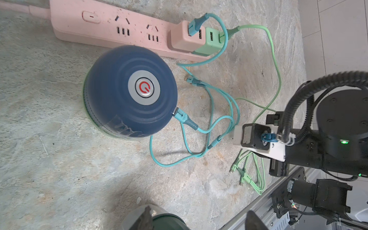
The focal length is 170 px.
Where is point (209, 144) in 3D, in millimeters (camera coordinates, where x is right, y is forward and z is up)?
(51, 337, -56)

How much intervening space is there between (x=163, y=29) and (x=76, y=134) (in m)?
0.180

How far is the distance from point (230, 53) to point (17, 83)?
0.356m

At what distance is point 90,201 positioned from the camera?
0.745 ft

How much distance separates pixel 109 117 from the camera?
14.7 cm

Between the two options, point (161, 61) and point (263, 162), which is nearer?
point (161, 61)

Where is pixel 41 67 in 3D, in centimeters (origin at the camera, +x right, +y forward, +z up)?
(-16.1, 21.2, 5.1)

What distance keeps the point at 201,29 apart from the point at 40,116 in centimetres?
22.2

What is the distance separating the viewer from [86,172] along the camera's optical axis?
22.7cm

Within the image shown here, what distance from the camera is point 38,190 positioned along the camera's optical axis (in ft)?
0.665

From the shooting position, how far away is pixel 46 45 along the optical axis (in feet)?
0.708

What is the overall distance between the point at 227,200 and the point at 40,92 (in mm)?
353

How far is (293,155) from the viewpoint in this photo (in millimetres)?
263

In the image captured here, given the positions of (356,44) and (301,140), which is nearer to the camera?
(301,140)

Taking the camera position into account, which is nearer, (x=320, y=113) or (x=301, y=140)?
(x=320, y=113)

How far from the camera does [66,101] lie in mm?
222

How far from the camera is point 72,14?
20.8cm
